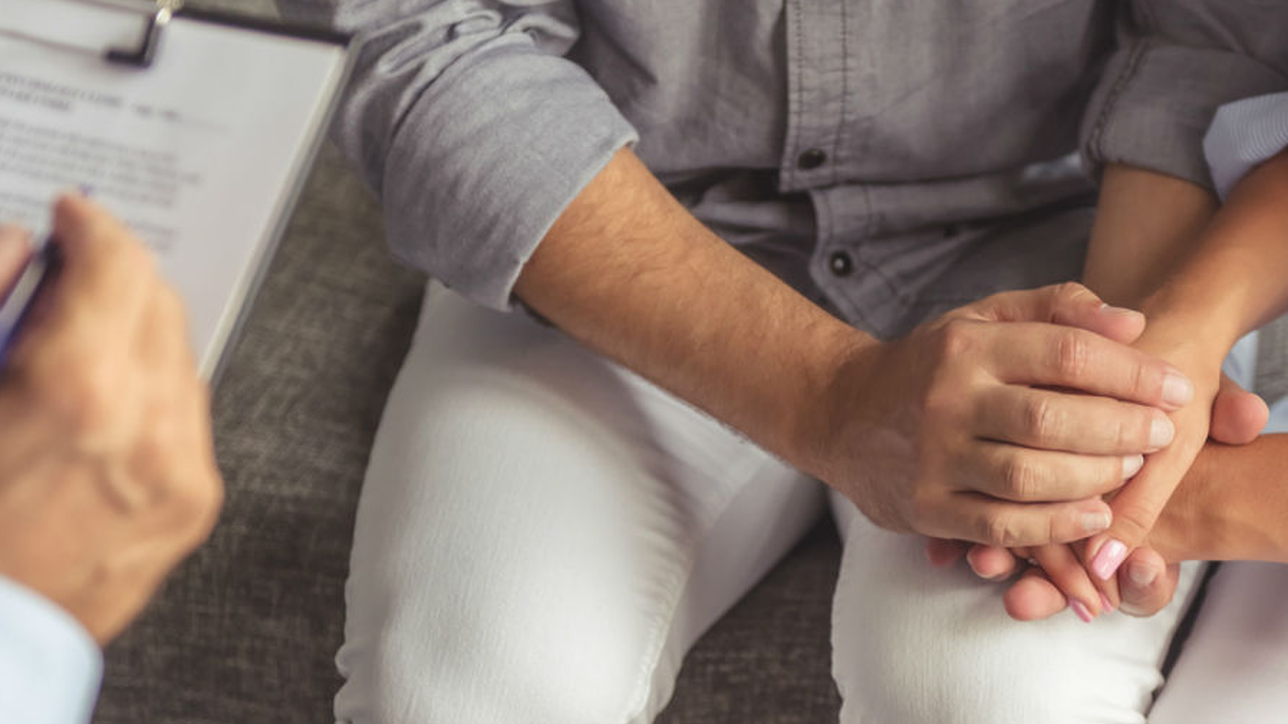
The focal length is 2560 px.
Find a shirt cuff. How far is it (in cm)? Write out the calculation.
Location: (494, 164)
Edge pixels: (417, 267), (572, 63)
Span in the image = sqrt((572 - 417)**2 + (267 - 63)**2) = 256 px
Real span ~ 11.5 cm
Depth = focal length * real span / span in the image = 2560 * 11.5 / 256 = 115.0 cm
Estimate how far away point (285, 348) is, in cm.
138.8
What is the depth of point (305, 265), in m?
1.445
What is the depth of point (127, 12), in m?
0.952
